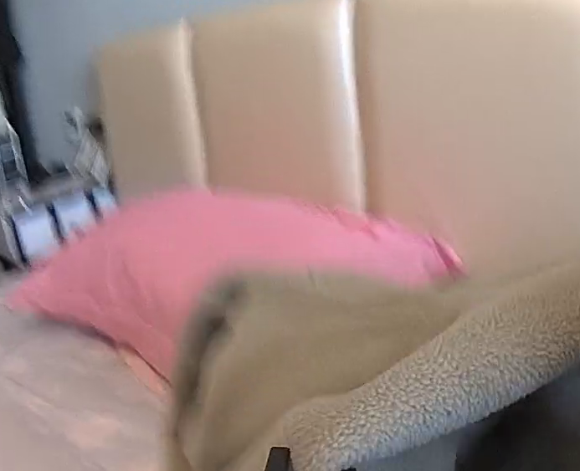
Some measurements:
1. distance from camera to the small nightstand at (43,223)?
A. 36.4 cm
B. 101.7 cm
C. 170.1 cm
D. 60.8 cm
C. 170.1 cm
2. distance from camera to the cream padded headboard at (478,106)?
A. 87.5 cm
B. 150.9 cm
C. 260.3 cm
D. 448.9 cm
A. 87.5 cm
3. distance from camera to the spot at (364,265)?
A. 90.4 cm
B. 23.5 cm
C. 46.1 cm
A. 90.4 cm
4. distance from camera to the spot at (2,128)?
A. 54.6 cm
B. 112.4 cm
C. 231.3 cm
C. 231.3 cm
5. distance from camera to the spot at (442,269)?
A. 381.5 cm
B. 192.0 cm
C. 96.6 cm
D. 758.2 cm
C. 96.6 cm
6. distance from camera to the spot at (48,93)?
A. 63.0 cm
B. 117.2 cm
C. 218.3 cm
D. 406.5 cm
C. 218.3 cm
